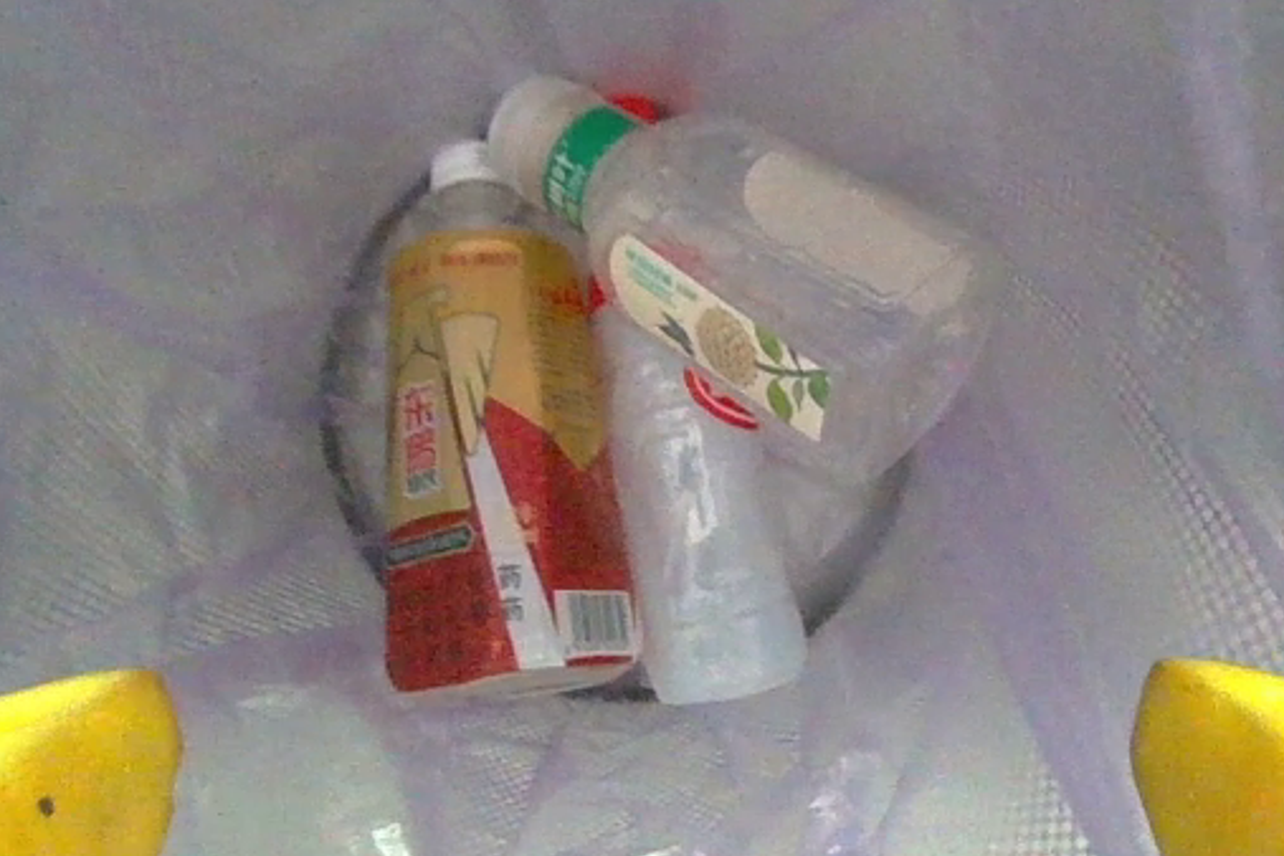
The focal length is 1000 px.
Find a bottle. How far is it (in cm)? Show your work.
Pixel: (834, 302)
Opposite edges: (675, 345), (784, 145)
Size in the image = sqrt((784 - 675)^2 + (345 - 145)^2) = 228 px
Physical size ≈ 6.3 cm
Depth = focal length * physical size / size in the image = 1000 * 6.3 / 228 = 27.6 cm
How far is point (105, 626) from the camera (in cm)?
21.9
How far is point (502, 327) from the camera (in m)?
0.305
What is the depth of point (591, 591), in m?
0.285
